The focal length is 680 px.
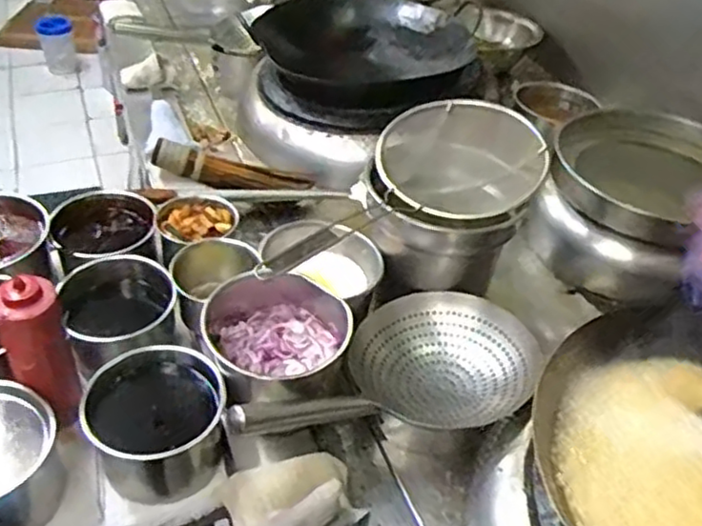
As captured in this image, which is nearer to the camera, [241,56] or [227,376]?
[227,376]

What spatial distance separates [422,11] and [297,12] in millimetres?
279

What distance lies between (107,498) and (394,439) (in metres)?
0.362

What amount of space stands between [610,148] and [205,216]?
0.714 meters

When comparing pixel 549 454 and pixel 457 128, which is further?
pixel 457 128

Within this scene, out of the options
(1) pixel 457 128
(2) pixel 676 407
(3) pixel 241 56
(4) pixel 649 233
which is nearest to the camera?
(2) pixel 676 407

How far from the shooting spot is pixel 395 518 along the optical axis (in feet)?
2.593

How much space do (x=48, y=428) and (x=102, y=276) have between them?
26.7 cm

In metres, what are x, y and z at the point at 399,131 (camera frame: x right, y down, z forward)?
(0.074, -0.205, 1.060)

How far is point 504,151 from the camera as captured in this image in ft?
4.060

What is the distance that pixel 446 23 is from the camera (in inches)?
57.83

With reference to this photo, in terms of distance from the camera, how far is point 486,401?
877 mm

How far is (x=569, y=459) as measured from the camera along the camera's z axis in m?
0.681

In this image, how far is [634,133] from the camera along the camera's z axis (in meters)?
1.217

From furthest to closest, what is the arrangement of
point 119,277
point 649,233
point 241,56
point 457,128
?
point 241,56
point 457,128
point 649,233
point 119,277

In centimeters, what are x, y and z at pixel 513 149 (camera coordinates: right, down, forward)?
(29.1, -20.5, 123.7)

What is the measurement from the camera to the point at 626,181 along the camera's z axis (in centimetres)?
117.0

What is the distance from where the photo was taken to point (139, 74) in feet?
4.705

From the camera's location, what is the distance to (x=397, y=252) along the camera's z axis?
3.214ft

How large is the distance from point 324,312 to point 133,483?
318 millimetres

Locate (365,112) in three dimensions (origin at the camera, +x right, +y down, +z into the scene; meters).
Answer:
(0.028, -0.284, 1.287)

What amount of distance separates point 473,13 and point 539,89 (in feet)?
0.714

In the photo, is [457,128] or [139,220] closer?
[139,220]
